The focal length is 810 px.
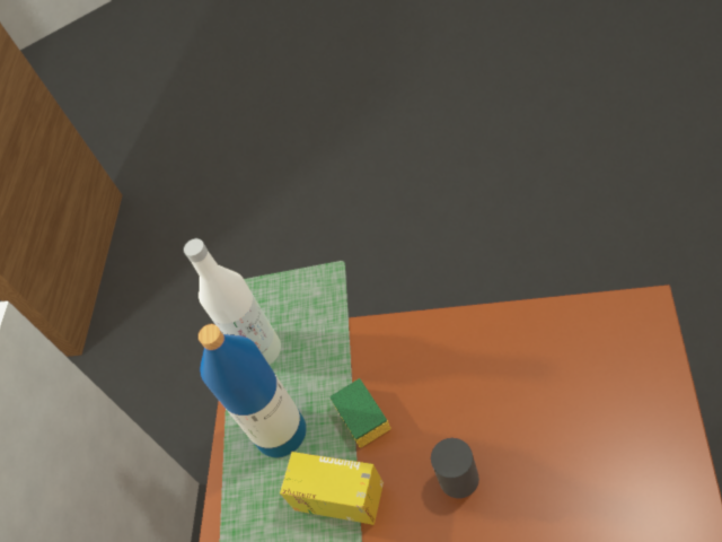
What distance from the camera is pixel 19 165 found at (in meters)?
2.23

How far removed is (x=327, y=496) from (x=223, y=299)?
33.0cm

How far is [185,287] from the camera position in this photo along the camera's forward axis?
98.60 inches

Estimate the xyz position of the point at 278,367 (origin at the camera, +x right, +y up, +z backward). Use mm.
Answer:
(-142, -165, -1373)

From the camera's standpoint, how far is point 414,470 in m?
1.22

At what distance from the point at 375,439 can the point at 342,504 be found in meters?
0.15

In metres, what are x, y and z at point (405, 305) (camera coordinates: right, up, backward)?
(0.125, -0.097, -2.281)

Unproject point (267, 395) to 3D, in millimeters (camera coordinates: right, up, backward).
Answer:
(-133, -178, -1145)

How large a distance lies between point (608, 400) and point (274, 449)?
0.51m

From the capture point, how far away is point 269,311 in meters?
1.45

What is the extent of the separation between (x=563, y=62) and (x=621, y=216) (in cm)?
67.4

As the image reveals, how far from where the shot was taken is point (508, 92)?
8.775 feet

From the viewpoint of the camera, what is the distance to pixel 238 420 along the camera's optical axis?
3.861 ft

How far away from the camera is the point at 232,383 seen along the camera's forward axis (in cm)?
108.6

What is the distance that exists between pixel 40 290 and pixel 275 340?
1175 millimetres

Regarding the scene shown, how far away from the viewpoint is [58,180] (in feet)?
7.93

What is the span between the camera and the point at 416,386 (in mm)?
1295

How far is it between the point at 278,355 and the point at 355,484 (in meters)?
0.32
